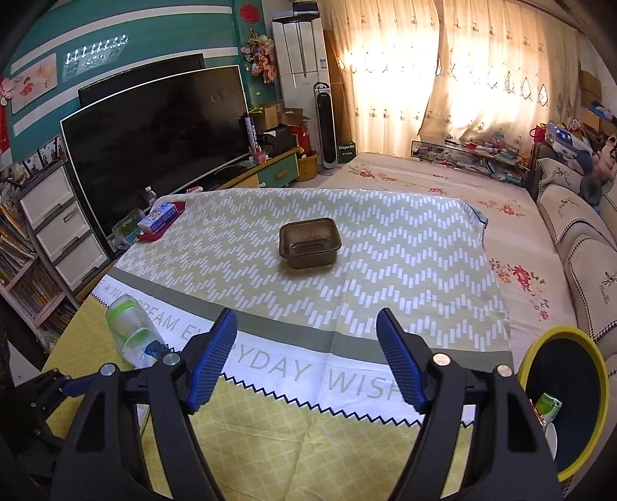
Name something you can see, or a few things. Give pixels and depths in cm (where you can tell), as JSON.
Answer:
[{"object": "yellow-rimmed bin", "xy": [565, 405]}, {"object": "brown tray", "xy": [311, 242], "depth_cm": 28.0}]

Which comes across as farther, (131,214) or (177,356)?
(131,214)

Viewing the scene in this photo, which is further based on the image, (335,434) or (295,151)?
(295,151)

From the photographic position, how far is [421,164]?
1.971 metres

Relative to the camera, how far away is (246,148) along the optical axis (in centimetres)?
189.0

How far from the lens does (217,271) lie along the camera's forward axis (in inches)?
11.63

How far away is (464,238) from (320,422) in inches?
10.79

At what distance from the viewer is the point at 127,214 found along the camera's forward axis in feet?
3.953

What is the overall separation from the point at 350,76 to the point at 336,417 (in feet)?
9.595

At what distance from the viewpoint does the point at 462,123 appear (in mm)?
1858

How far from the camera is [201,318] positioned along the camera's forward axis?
0.782ft

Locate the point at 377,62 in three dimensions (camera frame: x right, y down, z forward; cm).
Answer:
(77.0, -204.5, 185.8)

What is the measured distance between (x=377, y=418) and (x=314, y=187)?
209.8 cm

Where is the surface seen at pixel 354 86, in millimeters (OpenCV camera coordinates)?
(550, -1882, 2179)

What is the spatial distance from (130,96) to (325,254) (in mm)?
1632

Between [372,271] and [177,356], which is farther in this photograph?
[372,271]

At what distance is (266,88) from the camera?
201.4 cm

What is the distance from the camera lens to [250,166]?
5.649ft
